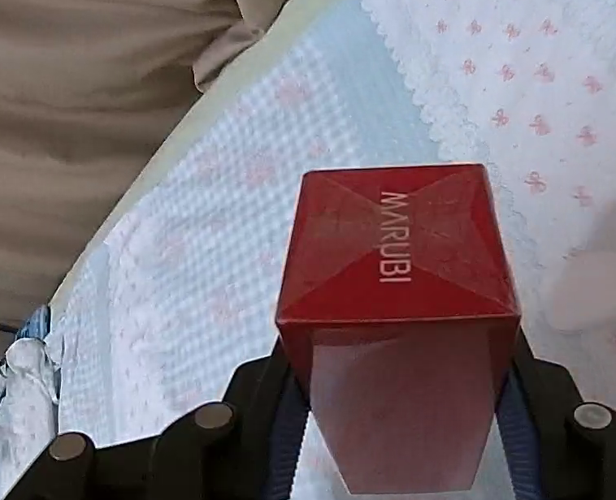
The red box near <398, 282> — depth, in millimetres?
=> Maybe 81 millimetres.
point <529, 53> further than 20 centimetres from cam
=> Yes.
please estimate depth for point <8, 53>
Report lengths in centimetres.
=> Estimated at 60 centimetres.
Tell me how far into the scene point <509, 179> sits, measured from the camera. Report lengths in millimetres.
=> About 318 millimetres.
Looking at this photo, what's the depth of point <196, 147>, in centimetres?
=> Approximately 65 centimetres.
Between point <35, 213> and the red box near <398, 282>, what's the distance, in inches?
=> 40 inches
